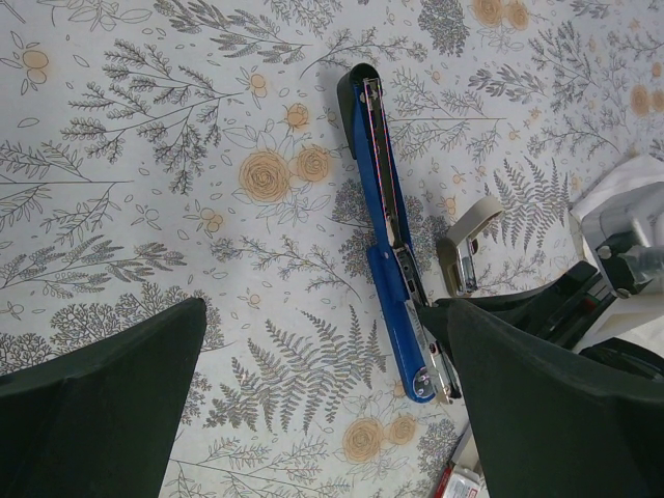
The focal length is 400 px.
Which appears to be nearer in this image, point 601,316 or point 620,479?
point 620,479

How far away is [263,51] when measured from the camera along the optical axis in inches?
11.89

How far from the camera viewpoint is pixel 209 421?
0.295m

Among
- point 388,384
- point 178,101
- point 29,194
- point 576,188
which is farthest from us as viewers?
point 576,188

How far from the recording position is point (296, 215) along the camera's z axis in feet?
1.042

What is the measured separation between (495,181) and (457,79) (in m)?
0.106

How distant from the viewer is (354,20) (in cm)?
33.3

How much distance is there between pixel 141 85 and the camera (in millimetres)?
269

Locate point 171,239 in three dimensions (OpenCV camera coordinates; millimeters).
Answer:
(-113, -11, 280)

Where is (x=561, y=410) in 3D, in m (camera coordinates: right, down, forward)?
(0.043, 0.030, 0.076)

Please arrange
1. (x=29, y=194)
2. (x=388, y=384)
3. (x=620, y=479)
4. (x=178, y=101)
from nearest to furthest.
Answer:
(x=620, y=479) → (x=29, y=194) → (x=178, y=101) → (x=388, y=384)

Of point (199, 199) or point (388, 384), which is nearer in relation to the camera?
point (199, 199)

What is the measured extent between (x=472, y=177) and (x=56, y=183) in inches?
13.42

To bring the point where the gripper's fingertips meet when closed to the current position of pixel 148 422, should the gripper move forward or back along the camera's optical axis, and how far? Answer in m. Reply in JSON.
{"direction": "back", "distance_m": 0.045}

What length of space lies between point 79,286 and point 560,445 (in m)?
0.276

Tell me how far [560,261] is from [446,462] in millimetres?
249

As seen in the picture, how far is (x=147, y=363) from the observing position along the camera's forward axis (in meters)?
0.104

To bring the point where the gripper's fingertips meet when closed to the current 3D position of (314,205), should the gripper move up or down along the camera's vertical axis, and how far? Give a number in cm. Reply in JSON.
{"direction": "up", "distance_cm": 5.8}

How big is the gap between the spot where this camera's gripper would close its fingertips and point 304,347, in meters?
0.185

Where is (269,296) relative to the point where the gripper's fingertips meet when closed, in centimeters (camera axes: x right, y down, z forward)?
(-4.6, 1.3, 16.1)

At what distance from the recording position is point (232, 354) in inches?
11.84

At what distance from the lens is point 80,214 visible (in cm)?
25.7

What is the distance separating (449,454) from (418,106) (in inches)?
13.11

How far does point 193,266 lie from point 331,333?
0.123m

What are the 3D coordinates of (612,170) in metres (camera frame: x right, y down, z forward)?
(0.332, -0.100, 0.476)

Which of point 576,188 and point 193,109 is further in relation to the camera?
point 576,188

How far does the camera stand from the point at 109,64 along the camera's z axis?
26.1 cm
